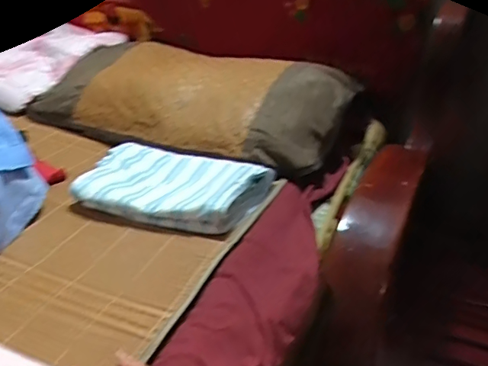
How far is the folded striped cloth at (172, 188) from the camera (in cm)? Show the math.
Endpoints: (79, 175), (257, 207)
True size ~ 28.9 cm
Size in pixels = sqrt((257 - 79)**2 + (207 - 175)**2) = 181 px
Focal length ~ 500 px
Depth = focal length * true size / size in pixels = 500 * 28.9 / 181 = 79.8 cm
